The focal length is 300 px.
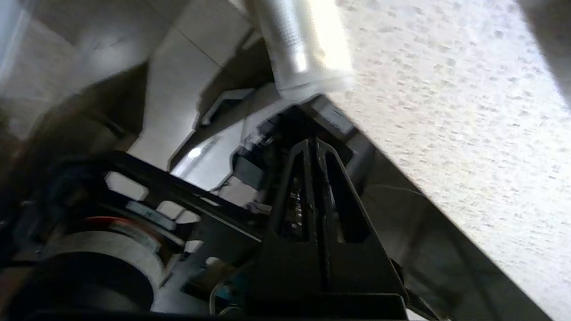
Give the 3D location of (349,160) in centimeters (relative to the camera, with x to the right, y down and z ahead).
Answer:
(19.8, 0.1, 90.6)

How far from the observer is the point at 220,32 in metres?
0.991

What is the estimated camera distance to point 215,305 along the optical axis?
0.309 metres

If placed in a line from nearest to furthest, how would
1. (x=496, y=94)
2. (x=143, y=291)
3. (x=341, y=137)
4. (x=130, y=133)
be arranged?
(x=496, y=94)
(x=143, y=291)
(x=341, y=137)
(x=130, y=133)

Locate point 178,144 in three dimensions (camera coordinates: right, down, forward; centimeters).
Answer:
(-44.2, -6.7, 123.5)

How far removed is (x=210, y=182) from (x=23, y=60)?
67.1 cm

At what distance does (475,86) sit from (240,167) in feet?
3.076

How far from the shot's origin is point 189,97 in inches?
44.36

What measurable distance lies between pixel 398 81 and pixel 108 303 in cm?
22.8

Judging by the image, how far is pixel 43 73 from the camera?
1.478ft

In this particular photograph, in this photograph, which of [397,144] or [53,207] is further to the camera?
[53,207]

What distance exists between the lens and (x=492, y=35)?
0.507ft

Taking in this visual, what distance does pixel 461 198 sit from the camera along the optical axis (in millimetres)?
219

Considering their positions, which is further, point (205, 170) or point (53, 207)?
point (205, 170)

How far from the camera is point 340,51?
0.524 ft

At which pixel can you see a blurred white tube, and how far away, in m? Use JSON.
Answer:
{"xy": [304, 47], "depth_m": 0.151}

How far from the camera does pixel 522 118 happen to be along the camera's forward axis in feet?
0.591

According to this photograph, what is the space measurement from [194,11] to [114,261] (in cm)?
94.4
